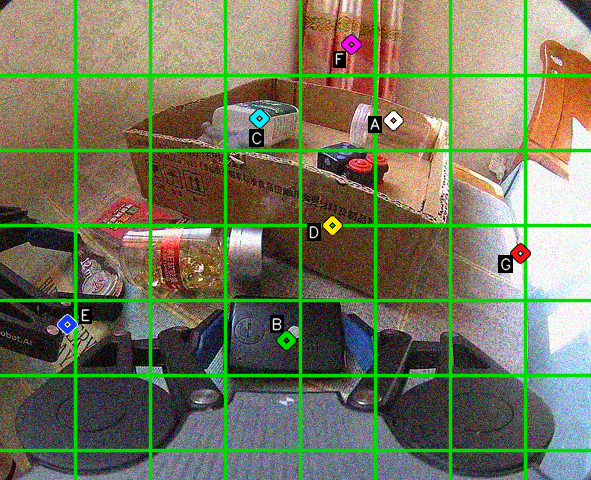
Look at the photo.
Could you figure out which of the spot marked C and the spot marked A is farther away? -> The spot marked A
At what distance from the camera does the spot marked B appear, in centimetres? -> 13.3 centimeters
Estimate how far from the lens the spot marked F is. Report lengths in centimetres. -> 62.7 centimeters
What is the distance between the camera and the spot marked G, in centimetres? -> 22.7 centimeters
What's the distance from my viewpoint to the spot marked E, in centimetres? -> 11.2 centimeters
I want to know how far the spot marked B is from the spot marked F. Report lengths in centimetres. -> 85.0 centimeters
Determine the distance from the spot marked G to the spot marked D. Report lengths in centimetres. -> 25.1 centimeters
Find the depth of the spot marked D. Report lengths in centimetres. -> 15.3 centimeters
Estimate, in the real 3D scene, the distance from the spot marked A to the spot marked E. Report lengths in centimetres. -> 38.1 centimeters
